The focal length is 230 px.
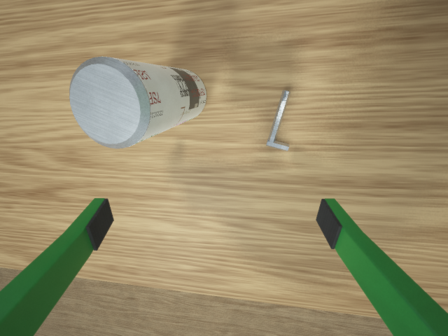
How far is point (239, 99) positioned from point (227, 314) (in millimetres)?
1774

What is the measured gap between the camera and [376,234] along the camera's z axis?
0.27m

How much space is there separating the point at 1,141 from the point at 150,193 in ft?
0.75

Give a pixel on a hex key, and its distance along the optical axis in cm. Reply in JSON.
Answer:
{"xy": [278, 122], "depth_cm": 24.4}

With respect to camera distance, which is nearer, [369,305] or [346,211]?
[346,211]

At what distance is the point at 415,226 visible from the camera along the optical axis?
0.26 meters

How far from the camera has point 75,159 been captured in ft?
1.04

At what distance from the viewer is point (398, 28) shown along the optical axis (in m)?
0.20

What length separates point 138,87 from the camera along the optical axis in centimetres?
13.0

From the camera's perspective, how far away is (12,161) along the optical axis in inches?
13.34

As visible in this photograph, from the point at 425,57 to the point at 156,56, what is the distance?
25.5 centimetres

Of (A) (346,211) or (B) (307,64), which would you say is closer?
(B) (307,64)

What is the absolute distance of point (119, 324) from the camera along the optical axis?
1913 millimetres

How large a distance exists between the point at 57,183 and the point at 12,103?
117mm

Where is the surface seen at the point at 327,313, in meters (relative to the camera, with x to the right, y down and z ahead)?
(0.653, 0.917, 1.476)

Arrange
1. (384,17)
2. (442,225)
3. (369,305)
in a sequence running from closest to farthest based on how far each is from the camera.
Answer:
(384,17)
(442,225)
(369,305)

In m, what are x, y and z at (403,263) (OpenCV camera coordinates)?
(0.212, 0.113, 0.277)

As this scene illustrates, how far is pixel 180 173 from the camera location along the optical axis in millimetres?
293

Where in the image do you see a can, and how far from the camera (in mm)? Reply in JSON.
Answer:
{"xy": [132, 99], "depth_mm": 131}
